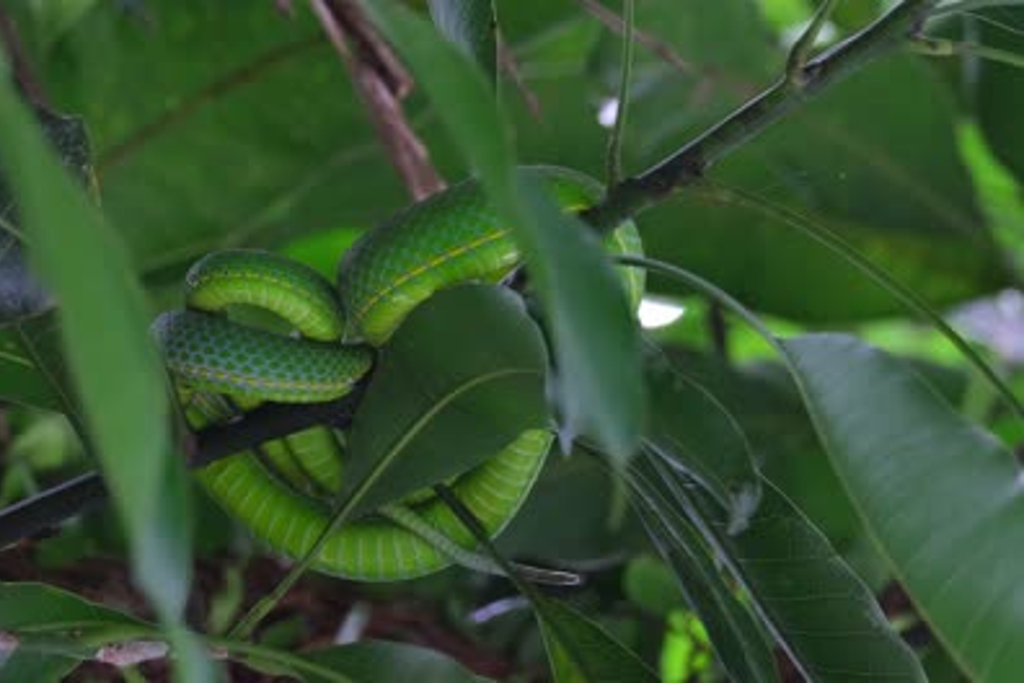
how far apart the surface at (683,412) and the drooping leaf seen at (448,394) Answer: roughly 80 millimetres
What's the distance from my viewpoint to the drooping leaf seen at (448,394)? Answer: I'd estimate 741 millimetres.
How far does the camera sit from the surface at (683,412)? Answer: Around 772 millimetres.
